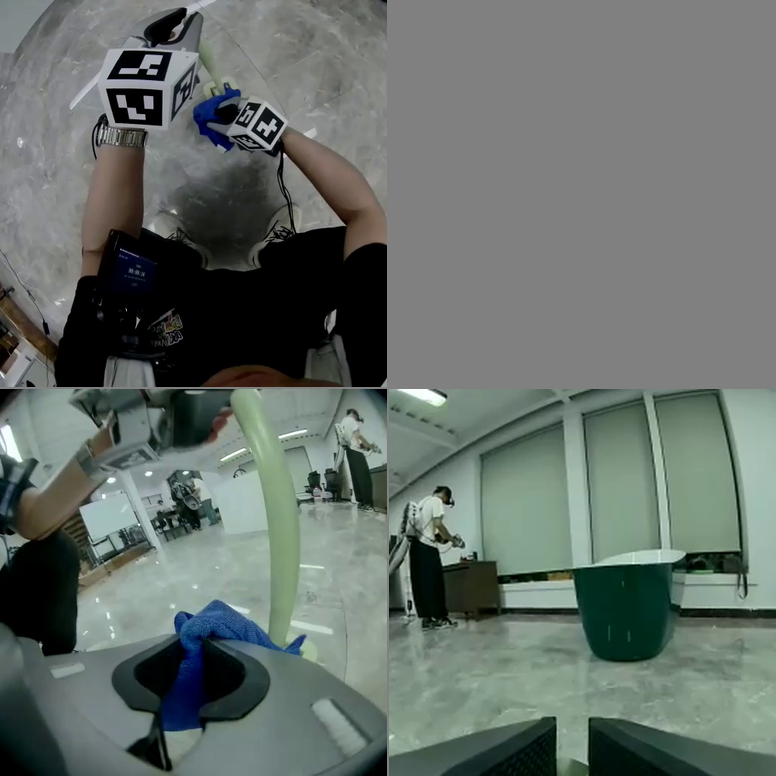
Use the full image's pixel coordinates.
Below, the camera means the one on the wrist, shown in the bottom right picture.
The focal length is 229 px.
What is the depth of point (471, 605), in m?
2.714
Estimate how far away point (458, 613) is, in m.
3.159
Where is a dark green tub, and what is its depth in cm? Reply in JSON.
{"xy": [625, 609], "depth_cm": 107.7}
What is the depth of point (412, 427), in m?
2.187
